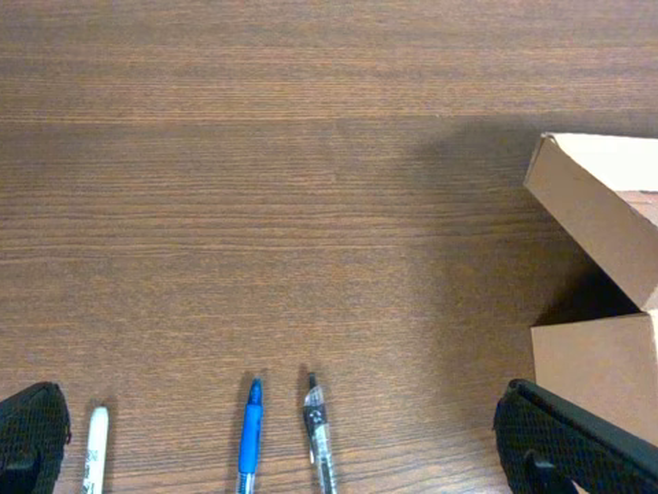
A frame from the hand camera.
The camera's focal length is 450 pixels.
Question: To retreat from the white marker at (93, 467), should a gripper at the image's centre head left or right in the picture?
Answer: Right.

Question: In the horizontal range covered by the blue pen at (250, 446) and the white marker at (93, 467), is the white marker at (93, 467) at the right or left end?
Answer: Left.

